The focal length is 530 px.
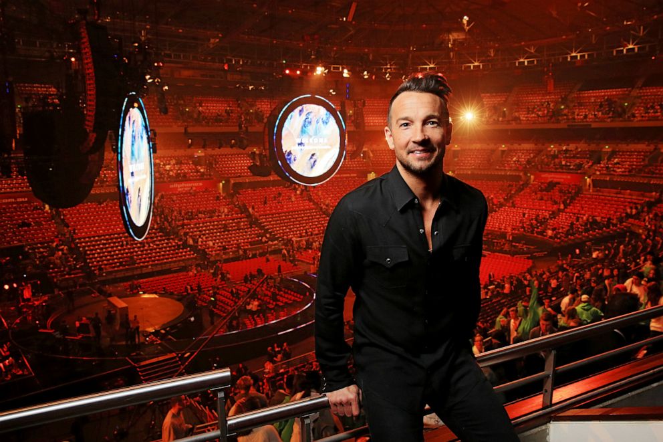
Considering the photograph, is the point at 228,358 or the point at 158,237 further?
the point at 158,237

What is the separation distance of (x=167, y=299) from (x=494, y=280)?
298 inches

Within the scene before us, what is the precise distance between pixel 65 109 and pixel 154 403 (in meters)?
5.41

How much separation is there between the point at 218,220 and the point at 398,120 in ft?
55.8

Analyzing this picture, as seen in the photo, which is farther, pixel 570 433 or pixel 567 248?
pixel 567 248

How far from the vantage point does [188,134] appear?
19234 millimetres

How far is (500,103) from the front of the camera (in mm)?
23828

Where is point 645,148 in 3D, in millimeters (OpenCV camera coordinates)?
(11093, -2546, 18609)

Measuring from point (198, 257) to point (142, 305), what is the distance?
12.4 feet

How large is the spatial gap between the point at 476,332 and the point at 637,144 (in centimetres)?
1687

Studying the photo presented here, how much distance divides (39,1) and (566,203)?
54.5 feet

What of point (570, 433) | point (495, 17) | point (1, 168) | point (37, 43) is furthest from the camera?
point (495, 17)

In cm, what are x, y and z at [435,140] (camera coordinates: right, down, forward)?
(26, -20, 131)

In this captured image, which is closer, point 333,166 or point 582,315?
point 582,315

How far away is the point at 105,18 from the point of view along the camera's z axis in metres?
14.2

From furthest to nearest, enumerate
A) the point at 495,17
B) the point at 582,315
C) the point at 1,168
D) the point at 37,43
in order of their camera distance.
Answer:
1. the point at 495,17
2. the point at 37,43
3. the point at 1,168
4. the point at 582,315

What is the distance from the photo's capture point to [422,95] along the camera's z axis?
4.29 feet

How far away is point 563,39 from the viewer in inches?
719

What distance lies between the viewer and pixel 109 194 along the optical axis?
1683 cm

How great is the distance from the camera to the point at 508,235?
55.6ft

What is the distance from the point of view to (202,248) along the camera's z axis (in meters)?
16.2

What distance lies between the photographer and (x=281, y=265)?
15.3 metres

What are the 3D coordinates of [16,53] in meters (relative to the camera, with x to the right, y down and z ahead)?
(-7.91, -4.21, 13.23)
